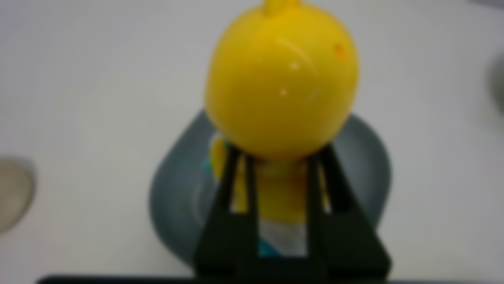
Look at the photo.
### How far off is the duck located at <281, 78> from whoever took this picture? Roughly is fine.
8 cm

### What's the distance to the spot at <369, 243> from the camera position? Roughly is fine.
7 cm

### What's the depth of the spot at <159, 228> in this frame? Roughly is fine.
15 cm

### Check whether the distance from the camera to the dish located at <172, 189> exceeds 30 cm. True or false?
False

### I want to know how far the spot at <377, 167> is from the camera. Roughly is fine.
17 cm

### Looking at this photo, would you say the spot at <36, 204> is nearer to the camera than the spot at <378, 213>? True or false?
False

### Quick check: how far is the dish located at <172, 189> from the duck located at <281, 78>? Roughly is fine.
13 cm

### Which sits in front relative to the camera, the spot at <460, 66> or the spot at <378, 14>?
The spot at <460, 66>

